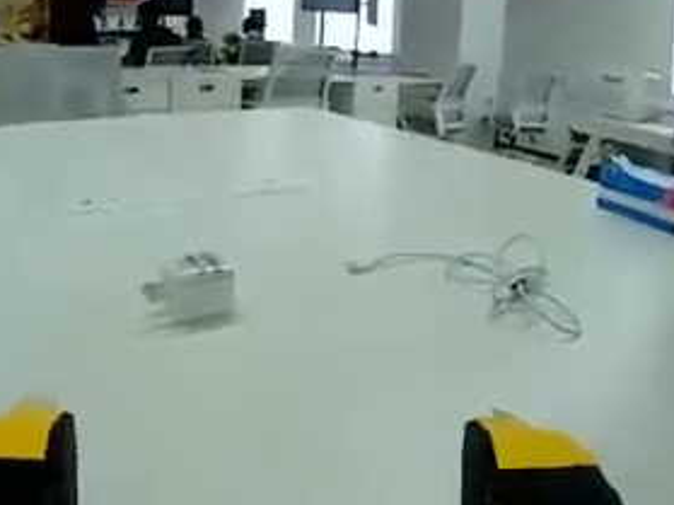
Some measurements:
Query: How far off is the spot at pixel (216, 105) from the spot at pixel (42, 252) in mm?
Result: 2322 mm.
Query: does the spot at pixel (97, 257) exceed 300 mm in distance from the camera
Result: Yes.
Query: Give the depth of the spot at pixel (136, 465) relative to the camera. In mm, please.
Result: 194 mm.
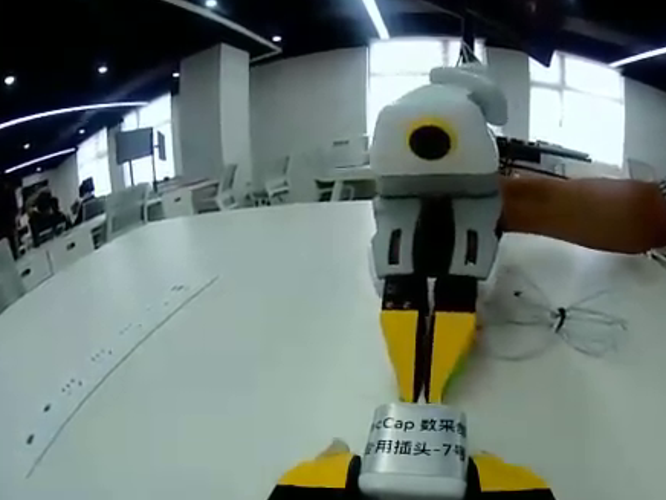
Query: How far off is the spot at pixel (298, 74) from the spot at pixel (588, 433) in mm?
Result: 5102 mm.
Query: does the spot at pixel (277, 165) exceed 8000 mm in distance from the camera
Result: No.
Query: Give the depth of the spot at pixel (543, 320) relative to the camera. In mm, please.
Result: 201 mm.
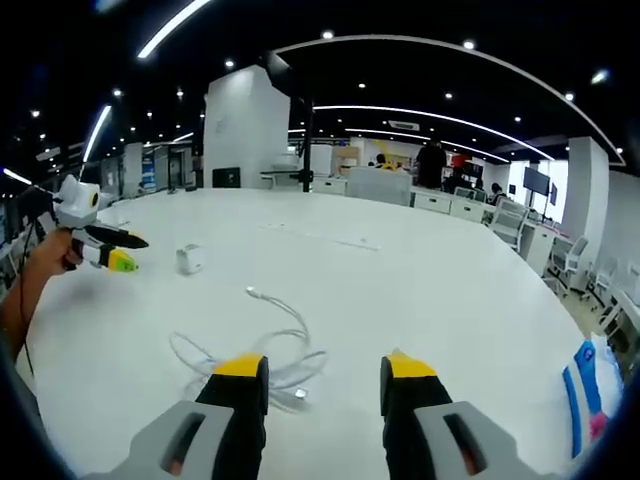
Query: How far off is the spot at pixel (490, 242) from the spot at pixel (229, 99) in mm?
Result: 3305 mm.
Query: does the spot at pixel (221, 258) exceed 600 mm in distance from the camera
Result: No.
Query: Give the depth of the spot at pixel (188, 342) relative to the camera. In mm, please.
Result: 160 mm.
